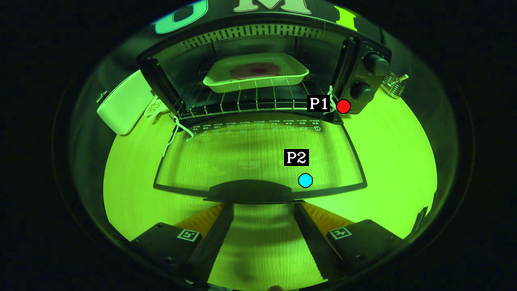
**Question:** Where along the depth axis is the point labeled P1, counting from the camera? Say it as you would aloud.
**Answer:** seventeen centimetres

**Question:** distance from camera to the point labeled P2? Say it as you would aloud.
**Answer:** sixteen centimetres

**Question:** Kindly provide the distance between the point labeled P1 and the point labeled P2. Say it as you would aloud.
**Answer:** fourteen centimetres

